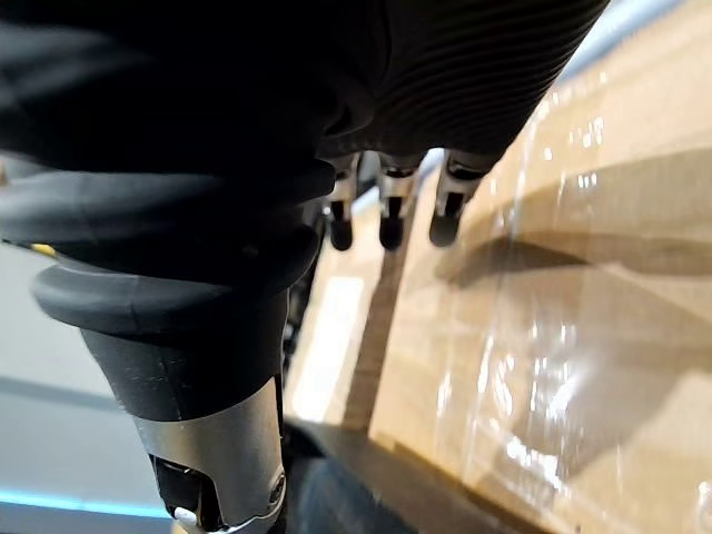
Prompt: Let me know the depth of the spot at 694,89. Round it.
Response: The camera is 10 cm from the spot at 694,89.

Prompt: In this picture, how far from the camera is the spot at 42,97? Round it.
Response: 4 cm or so.

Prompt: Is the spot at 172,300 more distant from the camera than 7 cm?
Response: no

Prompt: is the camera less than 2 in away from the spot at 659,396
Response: no

